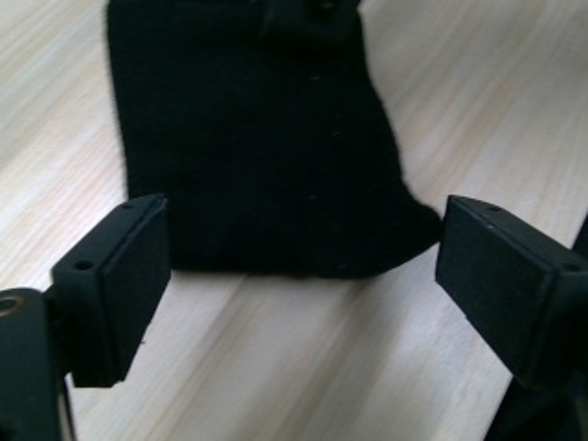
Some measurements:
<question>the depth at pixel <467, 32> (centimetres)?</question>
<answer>~16.6 centimetres.</answer>
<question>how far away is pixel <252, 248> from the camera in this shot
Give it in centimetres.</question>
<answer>~12.5 centimetres.</answer>
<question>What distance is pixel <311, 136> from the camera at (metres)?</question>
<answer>~0.131 metres.</answer>
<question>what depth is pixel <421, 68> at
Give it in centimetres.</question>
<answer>~16.0 centimetres.</answer>
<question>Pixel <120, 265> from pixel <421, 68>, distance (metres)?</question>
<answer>~0.138 metres.</answer>
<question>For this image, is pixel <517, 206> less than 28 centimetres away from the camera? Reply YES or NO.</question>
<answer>YES.</answer>
